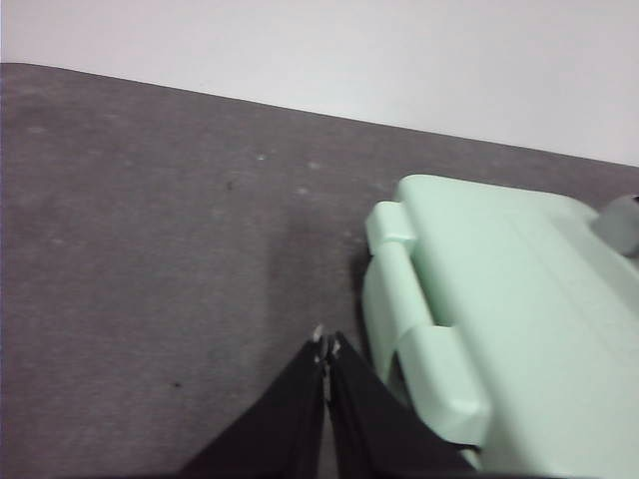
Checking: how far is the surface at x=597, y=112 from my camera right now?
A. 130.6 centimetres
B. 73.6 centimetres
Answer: B. 73.6 centimetres
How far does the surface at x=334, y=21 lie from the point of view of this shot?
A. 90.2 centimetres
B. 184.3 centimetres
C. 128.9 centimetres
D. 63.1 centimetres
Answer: D. 63.1 centimetres
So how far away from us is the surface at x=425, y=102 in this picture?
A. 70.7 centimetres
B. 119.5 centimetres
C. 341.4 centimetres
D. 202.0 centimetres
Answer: A. 70.7 centimetres
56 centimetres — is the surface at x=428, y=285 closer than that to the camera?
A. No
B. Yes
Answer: B. Yes
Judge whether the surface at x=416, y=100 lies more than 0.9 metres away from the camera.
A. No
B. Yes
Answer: A. No
